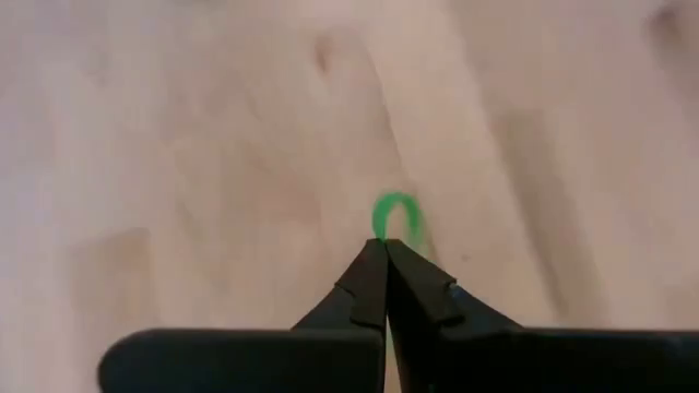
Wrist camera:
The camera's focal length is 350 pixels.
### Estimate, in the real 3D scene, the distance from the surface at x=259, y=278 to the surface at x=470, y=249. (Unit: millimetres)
102 mm

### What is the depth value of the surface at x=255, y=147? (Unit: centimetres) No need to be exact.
18 cm

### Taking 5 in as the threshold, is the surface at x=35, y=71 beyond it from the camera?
Yes

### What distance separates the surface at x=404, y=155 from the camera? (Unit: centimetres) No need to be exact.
17 cm

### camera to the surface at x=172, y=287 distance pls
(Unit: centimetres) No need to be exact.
18 cm

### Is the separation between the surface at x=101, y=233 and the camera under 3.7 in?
No

